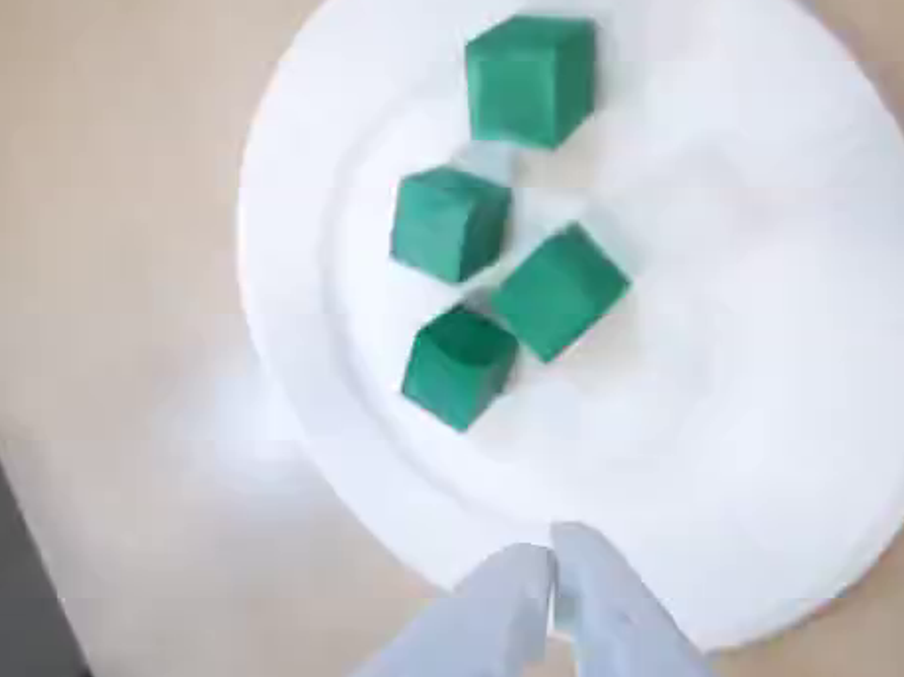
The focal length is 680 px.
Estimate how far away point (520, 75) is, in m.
0.158
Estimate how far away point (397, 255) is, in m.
0.197
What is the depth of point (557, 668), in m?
0.237
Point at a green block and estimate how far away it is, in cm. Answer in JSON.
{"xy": [529, 68], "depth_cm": 15.6}
